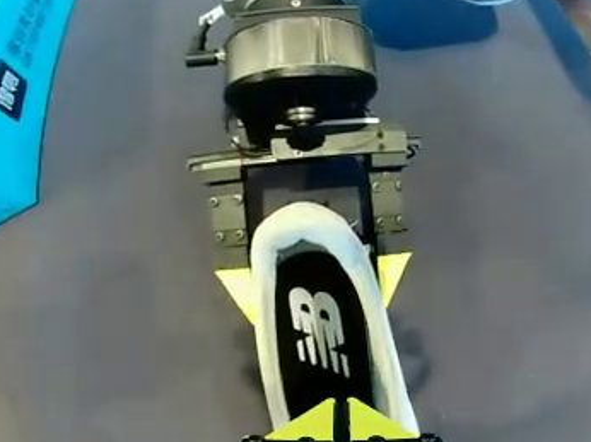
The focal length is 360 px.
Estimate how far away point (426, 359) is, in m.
0.258
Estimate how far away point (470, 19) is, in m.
0.306
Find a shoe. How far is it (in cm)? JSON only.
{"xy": [325, 343], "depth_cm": 21.7}
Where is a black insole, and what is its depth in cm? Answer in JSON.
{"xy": [318, 309], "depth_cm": 21.8}
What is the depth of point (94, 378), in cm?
24.4
